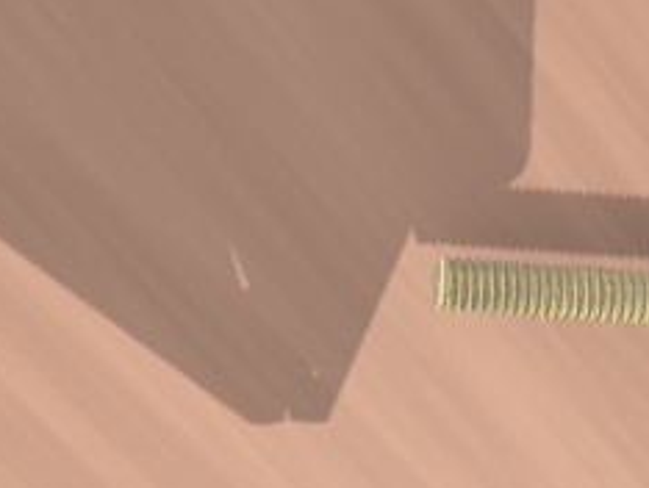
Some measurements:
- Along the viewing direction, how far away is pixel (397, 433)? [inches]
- About 6.7 inches.
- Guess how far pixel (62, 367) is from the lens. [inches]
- Depth: 6.5 inches.
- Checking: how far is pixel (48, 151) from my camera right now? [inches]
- Maybe 6.2 inches.
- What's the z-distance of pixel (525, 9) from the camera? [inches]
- Looks like 6.0 inches.
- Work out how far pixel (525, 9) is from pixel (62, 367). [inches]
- Looks like 3.4 inches.
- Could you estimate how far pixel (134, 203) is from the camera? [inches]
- Close to 6.3 inches.
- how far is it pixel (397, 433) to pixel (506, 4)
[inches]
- roughly 2.6 inches
